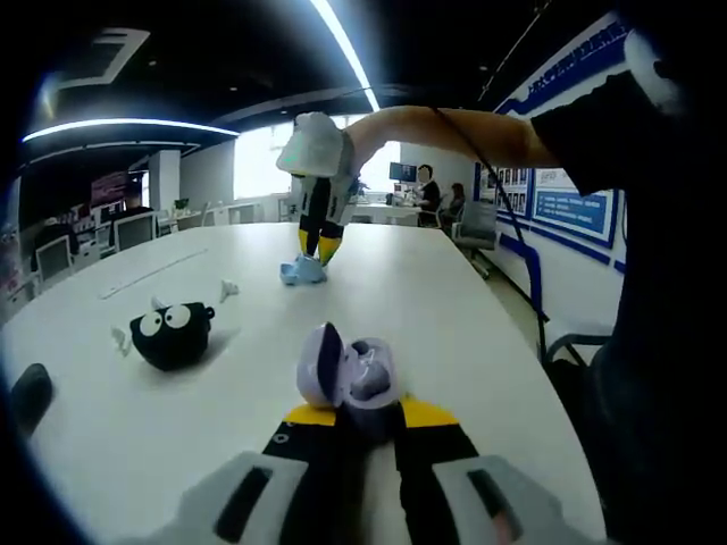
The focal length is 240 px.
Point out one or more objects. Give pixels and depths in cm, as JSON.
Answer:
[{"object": "long white bench", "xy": [453, 305], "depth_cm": 24.5}, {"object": "purple case", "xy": [350, 372], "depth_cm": 9.9}]

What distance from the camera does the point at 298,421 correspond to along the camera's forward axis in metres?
0.08

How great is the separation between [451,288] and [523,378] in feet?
0.54

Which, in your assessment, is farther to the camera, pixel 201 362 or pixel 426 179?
pixel 426 179

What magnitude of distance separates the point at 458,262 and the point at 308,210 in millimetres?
266

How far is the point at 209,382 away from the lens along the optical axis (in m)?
0.12

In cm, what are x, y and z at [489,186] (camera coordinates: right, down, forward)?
(188.2, -159.0, 320.2)

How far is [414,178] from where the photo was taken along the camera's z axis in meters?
3.89

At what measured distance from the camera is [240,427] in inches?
3.84

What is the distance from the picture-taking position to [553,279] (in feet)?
5.16

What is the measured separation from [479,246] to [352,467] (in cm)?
286.3

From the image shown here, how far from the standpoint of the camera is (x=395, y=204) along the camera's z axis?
2.30 metres

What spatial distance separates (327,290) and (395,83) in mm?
4035

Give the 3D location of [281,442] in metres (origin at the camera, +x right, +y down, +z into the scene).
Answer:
(-0.030, 0.052, 0.065)

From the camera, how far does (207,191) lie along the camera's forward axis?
4626mm

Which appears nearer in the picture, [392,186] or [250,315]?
[250,315]

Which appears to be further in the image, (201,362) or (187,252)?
(187,252)

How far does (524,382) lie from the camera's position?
13.4cm
